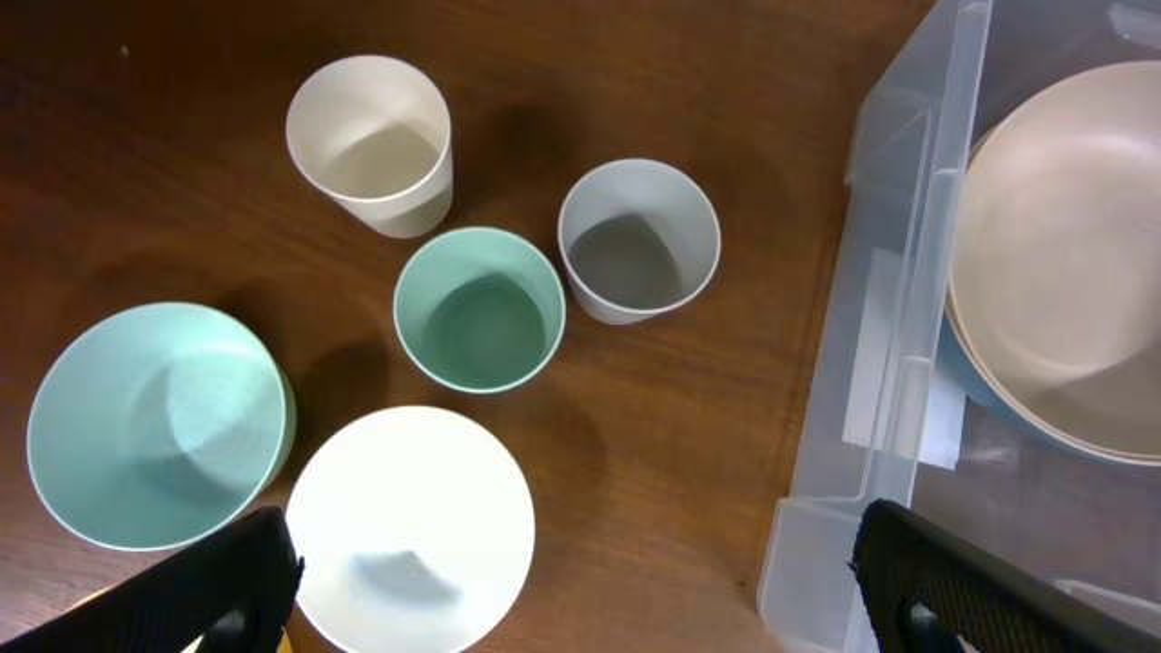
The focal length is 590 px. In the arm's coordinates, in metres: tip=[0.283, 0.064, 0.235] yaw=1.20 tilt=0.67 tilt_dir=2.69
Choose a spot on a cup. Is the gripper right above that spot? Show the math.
Cup: at (639, 233)
Where the gripper would land: (554, 477)
Error right in the picture: about 0.048 m
Error up in the picture: about 0.142 m
Picture right, in the arm's axes = (cos(yaw), sin(yaw)) = (cos(1.20), sin(1.20)) = (0.362, 0.932)
Picture up, in the arm's axes = (-sin(yaw), cos(yaw)) = (-0.932, 0.362)
Move = error right * picture right + error up * picture up = 0.048 * (0.362, 0.932) + 0.142 * (-0.932, 0.362) = (-0.115, 0.096) m
Goal = tip + move = (0.283, 0.064) + (-0.115, 0.096) = (0.168, 0.160) m
Length of the move = sqrt((-0.115)^2 + 0.096^2) = 0.150 m
Lined up (within 0.02 m)? 0.150 >= 0.02, so no
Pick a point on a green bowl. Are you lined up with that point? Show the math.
Green bowl: at (164, 407)
Where the gripper would land: (554, 477)
Error right in the picture: about -0.220 m
Error up in the picture: about 0.037 m
Picture right, in the arm's axes = (cos(yaw), sin(yaw)) = (cos(1.20), sin(1.20)) = (0.362, 0.932)
Picture up, in the arm's axes = (-sin(yaw), cos(yaw)) = (-0.932, 0.362)
Move = error right * picture right + error up * picture up = -0.220 * (0.362, 0.932) + 0.037 * (-0.932, 0.362) = (-0.114, -0.192) m
Goal = tip + move = (0.283, 0.064) + (-0.114, -0.192) = (0.169, -0.128) m
Length of the move = sqrt((-0.114)^2 + (-0.192)^2) = 0.223 m
Lined up (within 0.02 m)? 0.223 >= 0.02, so no
